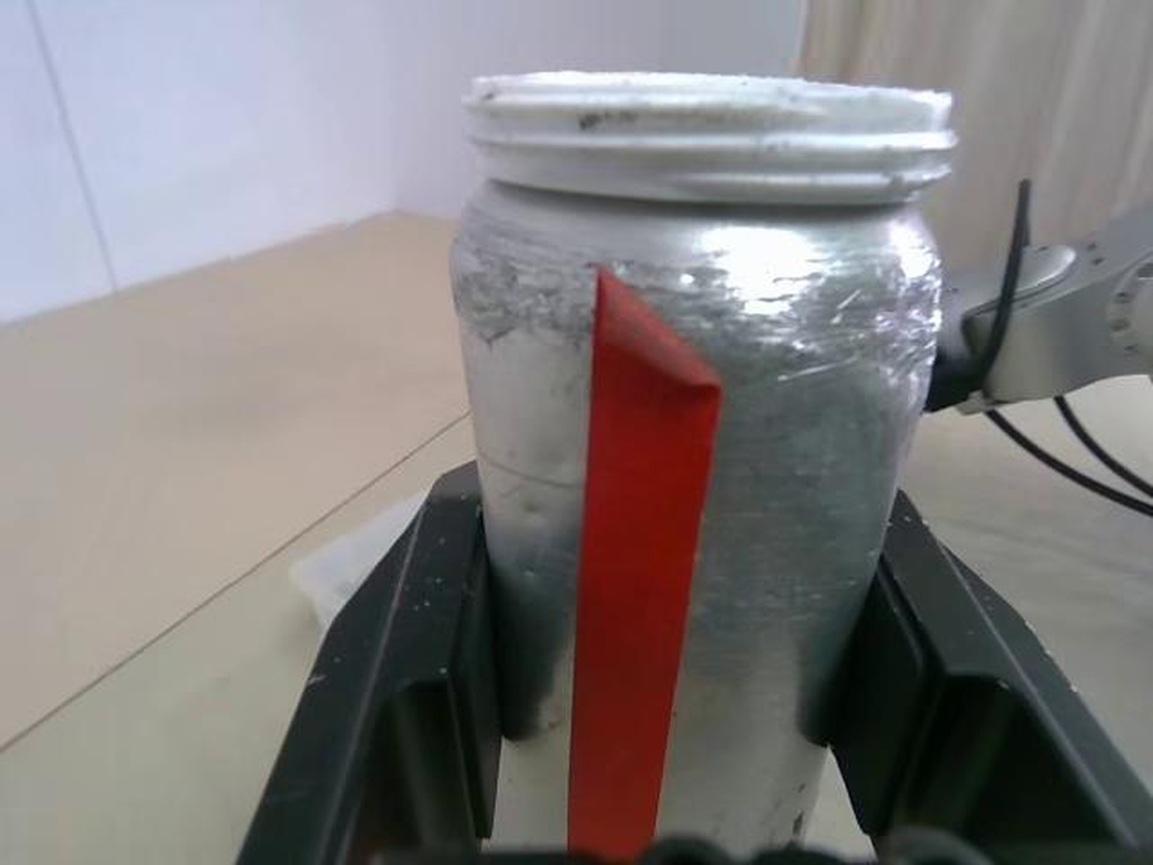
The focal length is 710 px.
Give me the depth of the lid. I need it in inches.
2.1 inches
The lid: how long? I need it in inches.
1.6 inches
